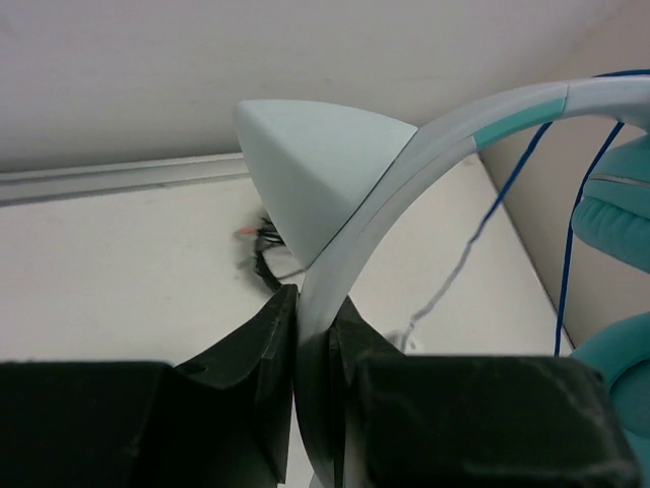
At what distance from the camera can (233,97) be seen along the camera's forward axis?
573 millimetres

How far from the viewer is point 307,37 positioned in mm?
521

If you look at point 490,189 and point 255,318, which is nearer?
point 255,318

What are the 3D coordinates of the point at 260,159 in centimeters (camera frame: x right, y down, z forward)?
(-1.9, -2.6, 11.5)

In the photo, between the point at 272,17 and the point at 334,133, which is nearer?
the point at 334,133

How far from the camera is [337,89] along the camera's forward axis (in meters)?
0.646

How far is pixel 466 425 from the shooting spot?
0.031 meters

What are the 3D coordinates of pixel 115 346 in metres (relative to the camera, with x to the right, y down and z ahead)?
(-0.266, 0.121, 0.492)

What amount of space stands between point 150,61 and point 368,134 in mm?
466

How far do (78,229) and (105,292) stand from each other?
9.4cm

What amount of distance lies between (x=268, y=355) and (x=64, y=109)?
21.52 inches

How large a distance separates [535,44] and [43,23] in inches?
29.84

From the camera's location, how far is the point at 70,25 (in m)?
0.398

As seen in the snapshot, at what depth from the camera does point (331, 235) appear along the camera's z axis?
10.7 centimetres

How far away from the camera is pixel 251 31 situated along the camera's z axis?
482 mm

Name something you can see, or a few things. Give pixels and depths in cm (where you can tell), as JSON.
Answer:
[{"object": "long thin blue cable", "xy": [566, 264]}, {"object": "thin pale headband", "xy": [427, 142], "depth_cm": 10.0}]

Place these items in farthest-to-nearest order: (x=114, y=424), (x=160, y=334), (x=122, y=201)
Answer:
(x=122, y=201) → (x=160, y=334) → (x=114, y=424)

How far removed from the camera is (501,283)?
80.2cm
